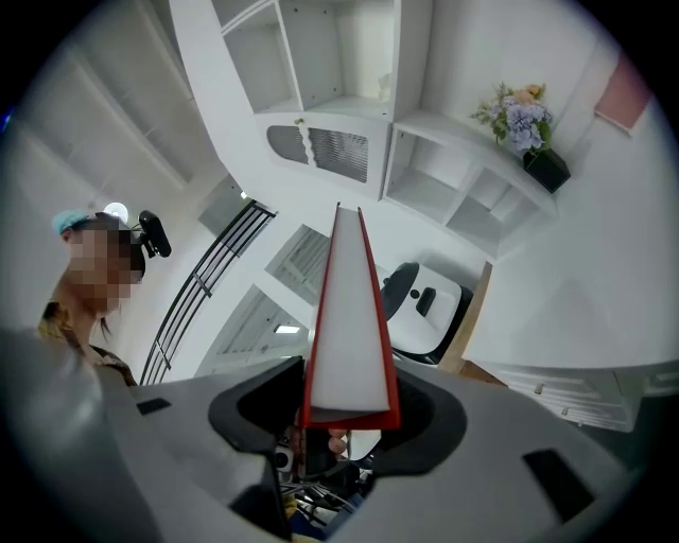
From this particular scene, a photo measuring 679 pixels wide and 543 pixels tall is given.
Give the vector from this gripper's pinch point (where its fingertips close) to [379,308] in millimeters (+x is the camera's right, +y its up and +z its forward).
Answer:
(34, 29, 3)

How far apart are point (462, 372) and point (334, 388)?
62.0 centimetres

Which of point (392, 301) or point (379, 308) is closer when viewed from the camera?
point (379, 308)

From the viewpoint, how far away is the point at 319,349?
89 mm

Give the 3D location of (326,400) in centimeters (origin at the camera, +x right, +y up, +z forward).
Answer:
(-0.7, -6.3, 6.8)

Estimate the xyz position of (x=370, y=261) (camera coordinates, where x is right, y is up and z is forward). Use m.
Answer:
(0.026, 0.011, 0.137)

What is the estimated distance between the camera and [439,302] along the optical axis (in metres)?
0.743

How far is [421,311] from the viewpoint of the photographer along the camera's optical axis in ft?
2.412

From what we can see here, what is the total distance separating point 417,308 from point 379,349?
75.3 centimetres

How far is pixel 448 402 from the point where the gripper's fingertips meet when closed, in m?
0.078

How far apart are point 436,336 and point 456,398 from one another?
818 millimetres

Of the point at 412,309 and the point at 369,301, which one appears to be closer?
the point at 369,301

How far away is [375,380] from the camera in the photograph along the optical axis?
0.077m

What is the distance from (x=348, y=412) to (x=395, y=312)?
0.771 m

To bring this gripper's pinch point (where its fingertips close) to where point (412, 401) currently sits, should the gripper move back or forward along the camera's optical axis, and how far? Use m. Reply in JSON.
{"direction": "back", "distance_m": 0.044}

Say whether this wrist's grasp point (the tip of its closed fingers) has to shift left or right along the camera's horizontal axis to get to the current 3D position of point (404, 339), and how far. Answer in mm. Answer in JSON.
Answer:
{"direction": "right", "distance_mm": 336}

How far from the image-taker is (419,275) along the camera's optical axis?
2.654ft

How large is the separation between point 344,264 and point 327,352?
7.0 cm

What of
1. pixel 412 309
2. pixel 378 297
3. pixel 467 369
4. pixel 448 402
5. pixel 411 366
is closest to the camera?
pixel 448 402

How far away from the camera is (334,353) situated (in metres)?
0.088

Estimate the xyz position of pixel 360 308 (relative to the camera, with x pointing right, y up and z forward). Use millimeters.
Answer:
(14, -23, 109)

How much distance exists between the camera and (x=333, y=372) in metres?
0.079

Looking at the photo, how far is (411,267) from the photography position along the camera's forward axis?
0.869m

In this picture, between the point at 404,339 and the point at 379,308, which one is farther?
the point at 404,339

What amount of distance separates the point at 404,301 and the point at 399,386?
0.756 meters

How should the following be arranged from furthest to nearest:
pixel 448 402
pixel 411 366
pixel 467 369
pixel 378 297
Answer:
pixel 467 369
pixel 378 297
pixel 411 366
pixel 448 402

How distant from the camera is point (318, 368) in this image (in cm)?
8.0
